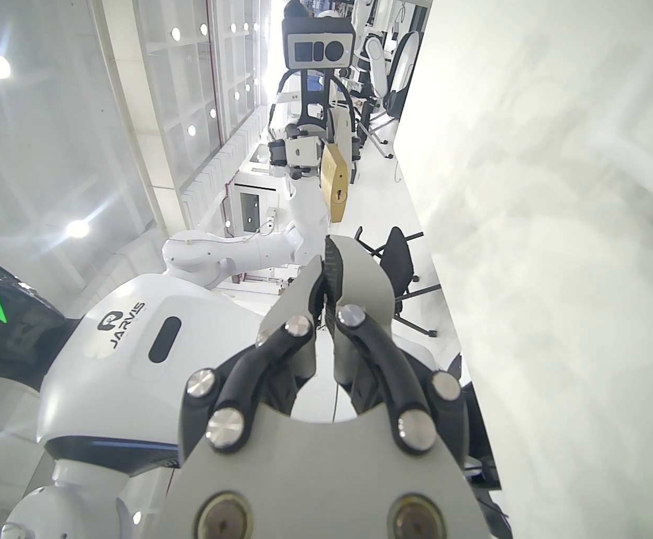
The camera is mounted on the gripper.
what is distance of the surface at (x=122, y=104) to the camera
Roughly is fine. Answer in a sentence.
In camera coordinates, the surface at (x=122, y=104) has a depth of 2910 mm.

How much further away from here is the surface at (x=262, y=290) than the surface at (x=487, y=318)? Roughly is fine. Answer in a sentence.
Seen from the camera, the surface at (x=262, y=290) lies further off than the surface at (x=487, y=318) by about 5216 mm.

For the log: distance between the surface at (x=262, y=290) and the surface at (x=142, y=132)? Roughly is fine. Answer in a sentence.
From the surface at (x=262, y=290) to the surface at (x=142, y=132) it is 3461 mm.

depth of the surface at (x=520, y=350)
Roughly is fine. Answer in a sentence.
The camera sees the surface at (x=520, y=350) at a depth of 276 mm.

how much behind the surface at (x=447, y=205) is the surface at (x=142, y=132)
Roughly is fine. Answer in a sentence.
The extra depth of the surface at (x=142, y=132) over the surface at (x=447, y=205) is 2750 mm.

